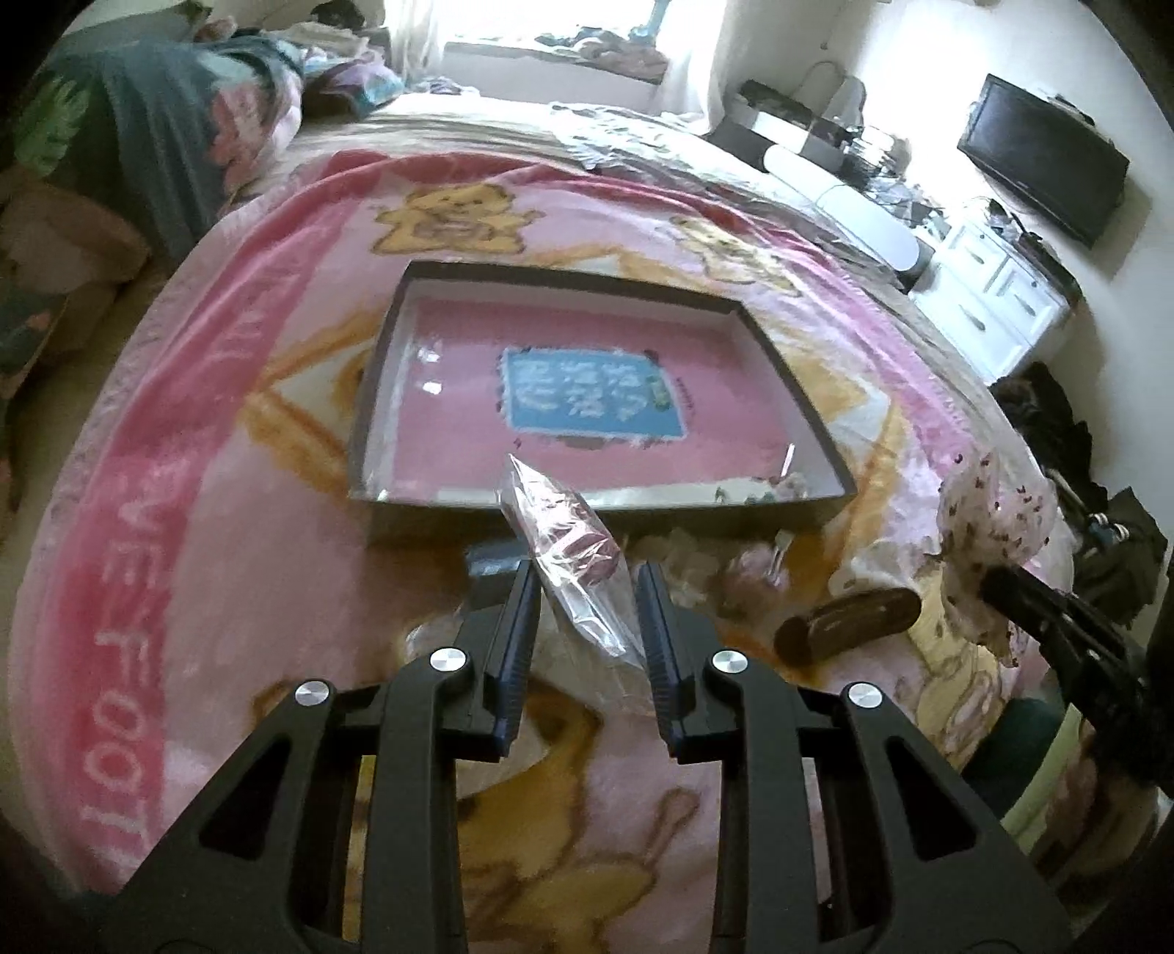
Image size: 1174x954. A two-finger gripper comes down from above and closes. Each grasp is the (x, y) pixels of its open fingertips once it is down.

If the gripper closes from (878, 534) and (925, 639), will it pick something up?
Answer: No

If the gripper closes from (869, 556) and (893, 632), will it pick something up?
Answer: No

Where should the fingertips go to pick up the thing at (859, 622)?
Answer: [[846, 539], [891, 657]]

